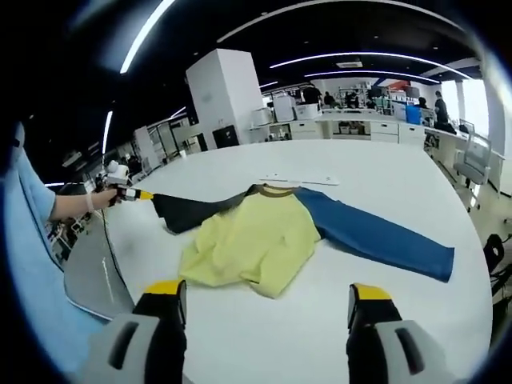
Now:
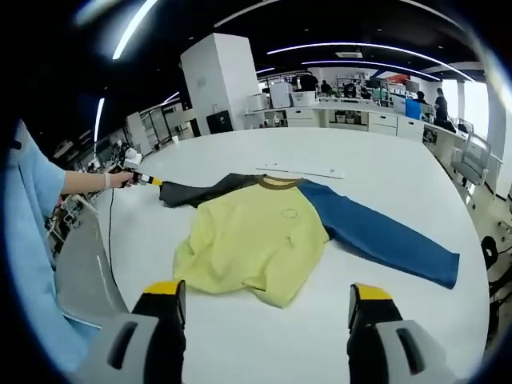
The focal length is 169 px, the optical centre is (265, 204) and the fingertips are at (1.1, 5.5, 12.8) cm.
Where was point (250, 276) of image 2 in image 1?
[247, 271]
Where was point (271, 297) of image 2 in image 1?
[265, 289]
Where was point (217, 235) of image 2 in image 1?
[220, 237]
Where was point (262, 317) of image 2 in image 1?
[256, 307]
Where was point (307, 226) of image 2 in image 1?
[301, 228]
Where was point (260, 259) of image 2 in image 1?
[256, 257]
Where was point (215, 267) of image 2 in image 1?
[217, 264]
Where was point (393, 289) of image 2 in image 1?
[383, 282]
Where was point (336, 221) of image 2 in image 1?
[328, 222]
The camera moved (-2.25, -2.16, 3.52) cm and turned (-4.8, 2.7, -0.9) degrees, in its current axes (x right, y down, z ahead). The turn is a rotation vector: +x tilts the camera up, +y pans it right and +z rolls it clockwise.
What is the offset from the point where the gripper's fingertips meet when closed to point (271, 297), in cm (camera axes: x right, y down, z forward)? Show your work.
In image 1: (265, 289)
Lens distortion: too large to triangulate
Depth by eye ≈ 21.2 cm
Right of the camera ≈ 0.9 cm
Down from the camera ≈ 13.0 cm
Offset = (right, down, depth) − fingertips = (0.9, 13.0, 21.2) − (1.1, 5.5, 12.8) = (-0.2, 7.5, 8.4) cm
Would the fingertips close on that exact spot? no
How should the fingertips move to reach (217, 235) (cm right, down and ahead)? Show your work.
In image 1: (220, 237)
Lens distortion: small
Without the rotation = (220, 237) rotated by (4.8, -2.7, 0.9) degrees = (212, 222)
Parallax in y = 222 − 235 = -13 px
Pixels from centre = 222 − 204 = 18 px
Depth = (focal length × move down − pixels from centre × move ahead) ÷ parallax = (169 × (-2.16) − 18 × 3.52) ÷ (-13) = (-365.04 − 63.36) ÷ (-13) = -428.4 ÷ (-13) = 33.0 cm
Right of the camera ≈ -9.7 cm
Down from the camera ≈ 6.3 cm
Offset = (right, down, depth) − fingertips = (-9.7, 6.3, 33.0) − (1.1, 5.5, 12.8) = (-10.8, 0.8, 20.2) cm
Would the fingertips close on that exact spot? no
